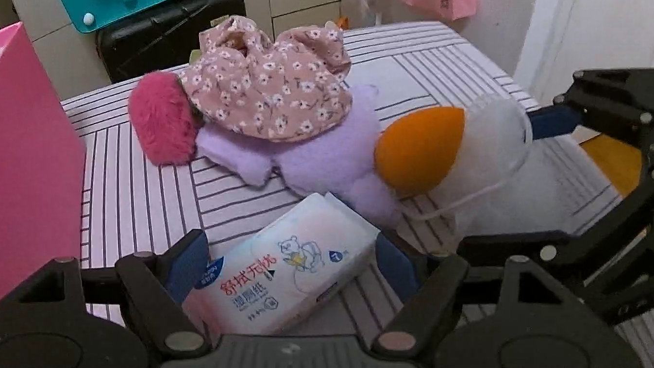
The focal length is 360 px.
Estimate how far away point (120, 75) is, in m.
0.735
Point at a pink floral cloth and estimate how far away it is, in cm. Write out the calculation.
Location: (279, 92)
Opposite edges: (179, 72), (342, 85)
Span in the image = √((342 - 179)² + (85 - 72)²) = 164 px
Physical span ≈ 8.5 cm
Distance = focal length · physical span / span in the image = 360 · 8.5 / 164 = 18.7 cm
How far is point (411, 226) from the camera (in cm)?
18.5
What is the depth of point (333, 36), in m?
0.206
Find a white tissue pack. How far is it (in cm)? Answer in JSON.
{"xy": [290, 267], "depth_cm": 15.3}
